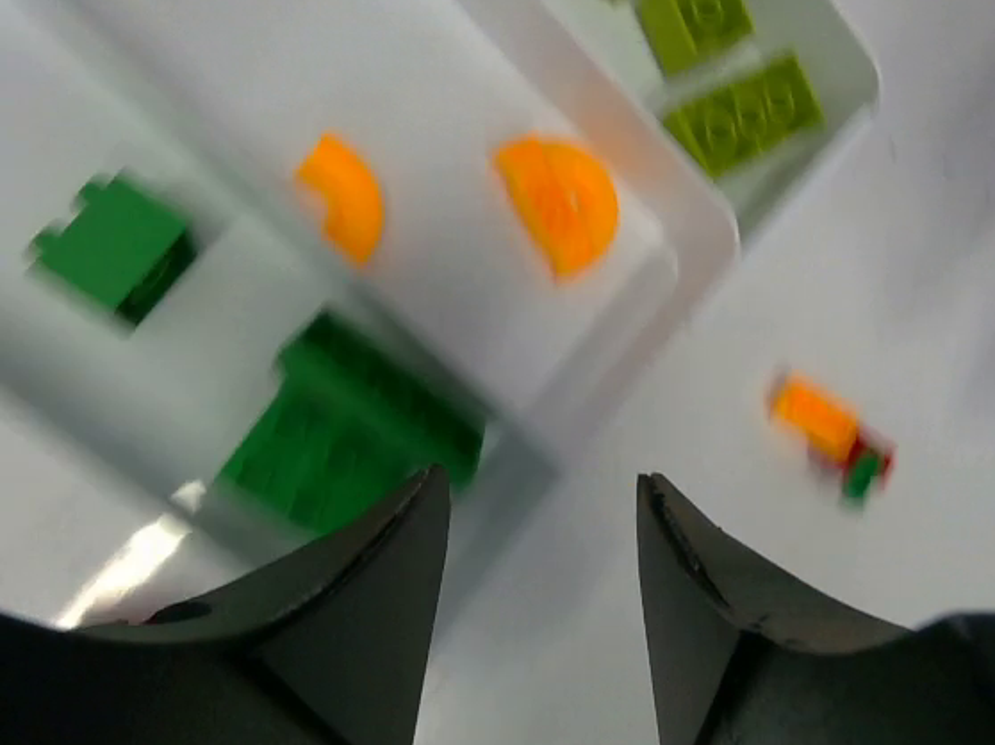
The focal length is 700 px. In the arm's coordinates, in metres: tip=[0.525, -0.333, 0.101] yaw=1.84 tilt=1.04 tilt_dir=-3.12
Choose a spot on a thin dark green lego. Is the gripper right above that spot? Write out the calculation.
Thin dark green lego: pixel (125, 250)
Going straight down, the gripper lands at: (465, 482)
Gap right in the image ≈ -0.089 m
Gap up in the image ≈ 0.054 m
Image right, in the arm's axes = (cos(yaw), sin(yaw)) = (cos(1.84), sin(1.84)) = (-0.266, 0.964)
Image up, in the arm's axes = (-sin(yaw), cos(yaw)) = (-0.964, -0.266)
Move = gap right × image right + gap up × image up = -0.089 × (-0.266, 0.964) + 0.054 × (-0.964, -0.266) = (-0.028, -0.100) m
New position = tip + move = (0.525, -0.333) + (-0.028, -0.100) = (0.497, -0.433) m
Length of the move = √((-0.028)² + (-0.100)²) = 0.104 m
Lined up (within 0.02 m)? 0.104 ≥ 0.02, so no
